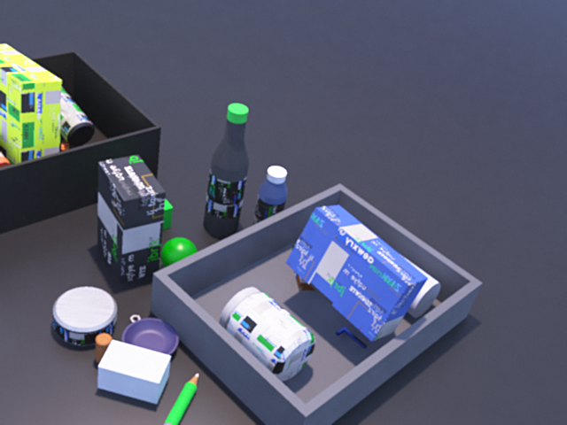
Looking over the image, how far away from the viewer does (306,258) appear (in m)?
1.048

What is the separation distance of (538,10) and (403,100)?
3.139 feet

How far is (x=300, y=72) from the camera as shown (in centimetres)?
173.6

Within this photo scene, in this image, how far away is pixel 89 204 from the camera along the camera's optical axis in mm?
1214

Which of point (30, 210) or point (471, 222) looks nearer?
point (30, 210)

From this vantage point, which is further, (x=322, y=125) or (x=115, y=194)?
(x=322, y=125)

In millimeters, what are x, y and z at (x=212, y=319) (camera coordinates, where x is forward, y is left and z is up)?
(960, 95, -142)

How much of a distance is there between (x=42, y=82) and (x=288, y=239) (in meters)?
0.461

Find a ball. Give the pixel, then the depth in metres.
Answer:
(176, 251), 1.088 metres

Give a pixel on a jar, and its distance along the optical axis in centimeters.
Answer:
[267,332], 95.5 centimeters

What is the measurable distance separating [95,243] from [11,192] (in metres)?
0.148

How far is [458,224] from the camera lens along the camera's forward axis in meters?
1.354

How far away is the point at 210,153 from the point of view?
4.590 feet

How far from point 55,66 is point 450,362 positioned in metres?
0.892

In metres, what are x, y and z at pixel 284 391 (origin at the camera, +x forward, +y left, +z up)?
(0.887, -0.002, -0.220)

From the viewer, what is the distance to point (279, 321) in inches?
37.96

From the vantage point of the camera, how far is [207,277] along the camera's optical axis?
109.2 cm

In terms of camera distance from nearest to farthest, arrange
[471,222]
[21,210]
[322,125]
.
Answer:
[21,210] → [471,222] → [322,125]

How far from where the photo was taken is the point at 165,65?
1.649 m
